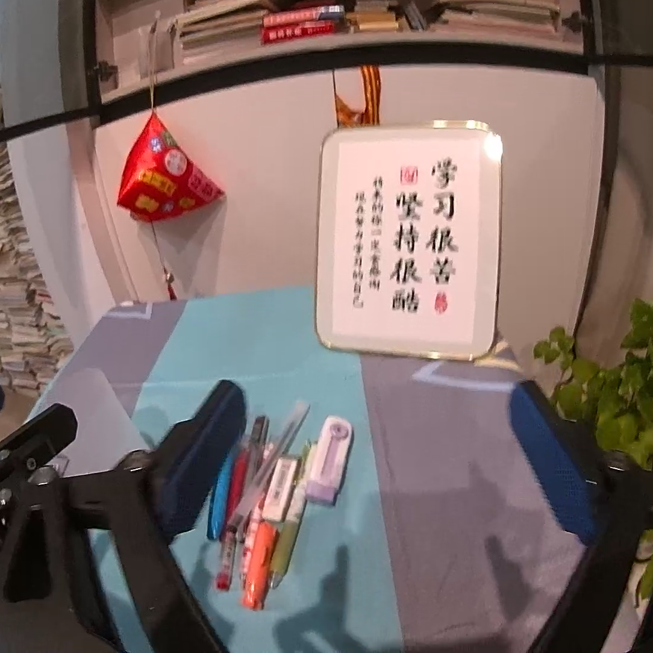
Would the framed white calligraphy board go between two walls 0.1 m apart?
=> no
depth of the framed white calligraphy board
=> 0.371 m
Report the point-to-point distance between the pale green pen at (296, 510) and the framed white calligraphy board at (409, 211).
=> 0.292 m
